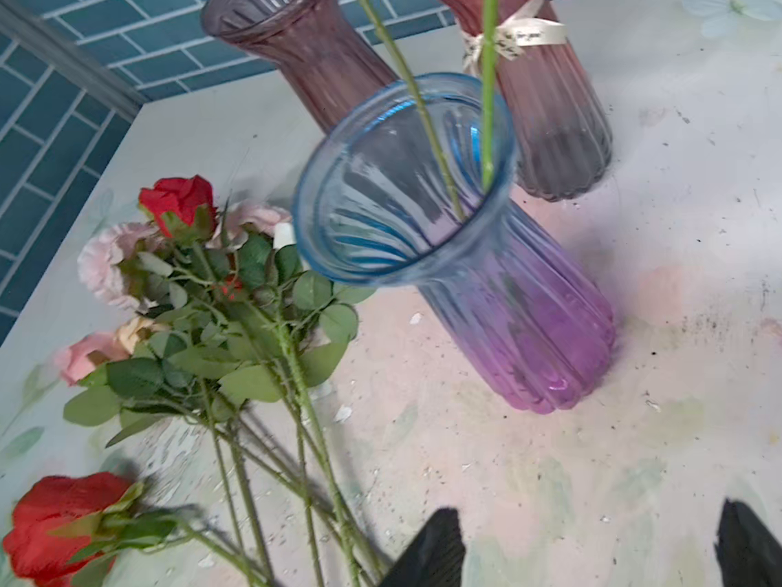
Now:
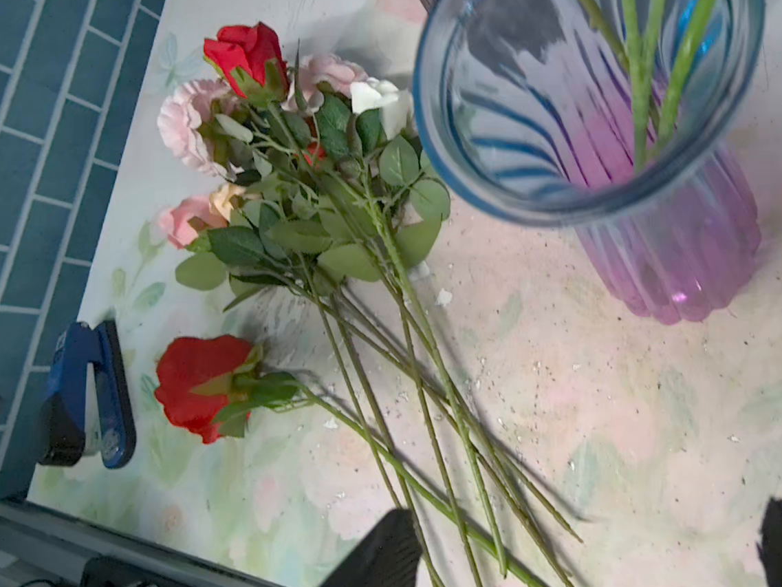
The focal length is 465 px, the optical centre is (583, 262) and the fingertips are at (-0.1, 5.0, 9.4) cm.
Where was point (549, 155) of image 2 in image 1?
[402, 250]
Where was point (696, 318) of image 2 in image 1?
[568, 407]
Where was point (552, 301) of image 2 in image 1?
[445, 406]
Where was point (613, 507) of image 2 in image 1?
out of view
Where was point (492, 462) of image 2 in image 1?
[375, 577]
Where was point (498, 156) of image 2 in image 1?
[359, 246]
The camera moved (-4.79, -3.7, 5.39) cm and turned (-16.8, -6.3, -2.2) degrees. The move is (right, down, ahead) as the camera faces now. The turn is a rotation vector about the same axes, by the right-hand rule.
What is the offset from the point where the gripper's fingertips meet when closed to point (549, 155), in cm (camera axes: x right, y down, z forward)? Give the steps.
In image 1: (402, 250)
Lens distortion: small
Without the rotation = (402, 250) rotated by (16.8, 6.3, 2.2) degrees = (454, 105)
Disparity in x = 454 - 549 = -95 px
Pixels from centre = 454 - 583 = -129 px
Depth = (focal length · move right - pixels from centre · move ahead) / disparity = (465 · (-4.79) - (-129) · 5.39) / (-95) = (-2227.35 - (-695.31)) / (-95) = -1532.04 / (-95) = 16.1 cm
Right of the camera ≈ -1.2 cm
Down from the camera ≈ -3.5 cm
From the fingertips = (right, down, depth) - fingertips = (-1.2, -3.5, 16.1) - (-0.1, 5.0, 9.4) = (-1.1, -8.5, 6.7) cm
If I closed now, would that point be between the fingertips? no
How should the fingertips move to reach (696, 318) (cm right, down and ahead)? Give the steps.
In image 1: (568, 407)
Lens distortion: small
Without the rotation = (568, 407) rotated by (16.8, 6.3, 2.2) degrees = (616, 267)
Disparity in x = 616 - 696 = -80 px
Pixels from centre = 616 - 583 = 33 px
Depth = (focal length · move right - pixels from centre · move ahead) / disparity = (465 · (-4.79) - 33 · 5.39) / (-80) = (-2227.35 - 177.87) / (-80) = -2405.22 / (-80) = 30.1 cm
Right of the camera ≈ 7.3 cm
Down from the camera ≈ 3.4 cm
From the fingertips = (right, down, depth) - fingertips = (7.3, 3.4, 30.1) - (-0.1, 5.0, 9.4) = (7.4, -1.6, 20.7) cm
If I closed now, would that point be between the fingertips? no
